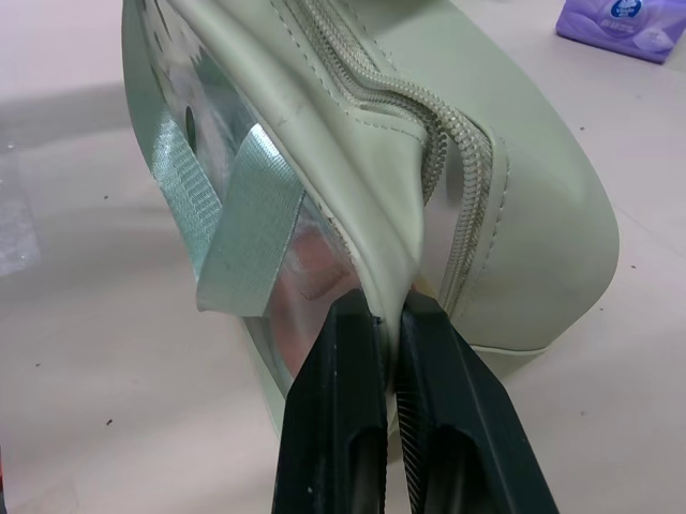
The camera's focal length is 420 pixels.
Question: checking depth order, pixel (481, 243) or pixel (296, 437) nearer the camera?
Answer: pixel (296, 437)

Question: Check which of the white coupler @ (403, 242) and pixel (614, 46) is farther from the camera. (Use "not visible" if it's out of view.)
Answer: not visible

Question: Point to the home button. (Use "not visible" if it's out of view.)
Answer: not visible

